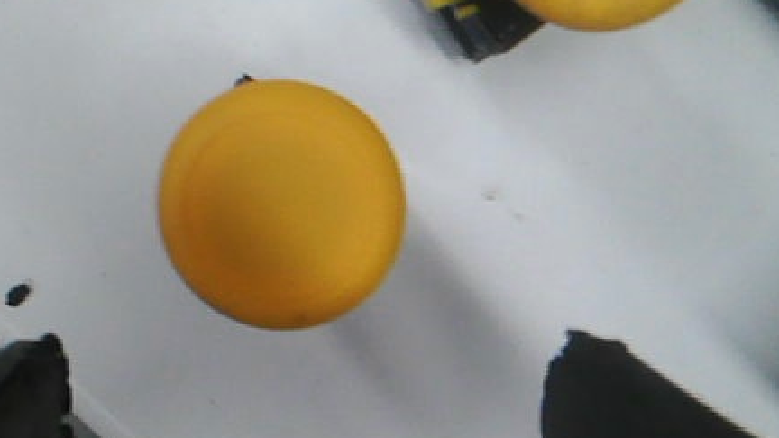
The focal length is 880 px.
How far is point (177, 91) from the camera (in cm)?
20.5
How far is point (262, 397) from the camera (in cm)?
21.2
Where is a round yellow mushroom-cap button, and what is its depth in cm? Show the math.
Location: (282, 190)
Endpoints: (282, 80), (282, 327)
Apparent size = 327 - 80 = 247 px
Physical size ≈ 3.8 cm
Depth = focal length · physical size / apparent size = 880 · 3.8 / 247 = 13.5 cm
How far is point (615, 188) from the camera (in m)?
0.211
